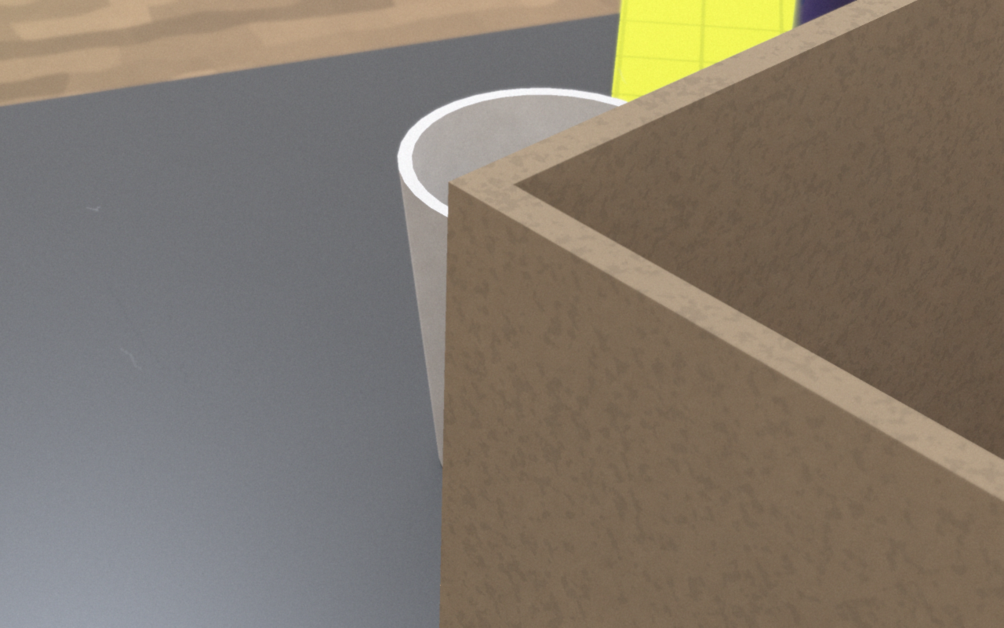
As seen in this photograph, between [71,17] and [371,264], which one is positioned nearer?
[371,264]

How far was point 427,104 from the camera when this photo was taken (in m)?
0.668

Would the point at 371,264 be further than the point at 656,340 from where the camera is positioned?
Yes

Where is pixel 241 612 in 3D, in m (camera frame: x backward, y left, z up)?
(-0.476, 0.056, -0.064)

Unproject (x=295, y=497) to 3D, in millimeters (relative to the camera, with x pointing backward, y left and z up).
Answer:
(-510, 47, -42)

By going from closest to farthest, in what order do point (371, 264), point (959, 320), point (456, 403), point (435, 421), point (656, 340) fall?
point (656, 340) < point (456, 403) < point (959, 320) < point (435, 421) < point (371, 264)

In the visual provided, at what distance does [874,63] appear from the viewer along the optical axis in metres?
0.342

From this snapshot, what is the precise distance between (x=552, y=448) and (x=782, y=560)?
1.58 inches

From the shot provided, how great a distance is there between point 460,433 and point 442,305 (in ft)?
0.550

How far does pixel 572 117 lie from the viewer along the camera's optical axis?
50.8 cm

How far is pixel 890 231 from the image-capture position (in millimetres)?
368

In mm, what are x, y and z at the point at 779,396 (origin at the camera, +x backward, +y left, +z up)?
(-260, -33, -10)

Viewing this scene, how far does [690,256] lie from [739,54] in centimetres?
3.0

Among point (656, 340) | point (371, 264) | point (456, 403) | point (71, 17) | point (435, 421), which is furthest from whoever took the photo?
point (71, 17)

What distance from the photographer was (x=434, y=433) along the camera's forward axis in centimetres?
53.1

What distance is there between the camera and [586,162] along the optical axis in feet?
0.990

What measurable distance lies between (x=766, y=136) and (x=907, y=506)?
9.3cm

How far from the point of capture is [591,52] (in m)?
0.700

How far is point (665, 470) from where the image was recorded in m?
0.281

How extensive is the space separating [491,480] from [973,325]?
0.129 metres

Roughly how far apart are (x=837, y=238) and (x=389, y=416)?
20.0 cm

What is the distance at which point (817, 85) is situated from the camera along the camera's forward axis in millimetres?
334

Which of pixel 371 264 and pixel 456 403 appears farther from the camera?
pixel 371 264
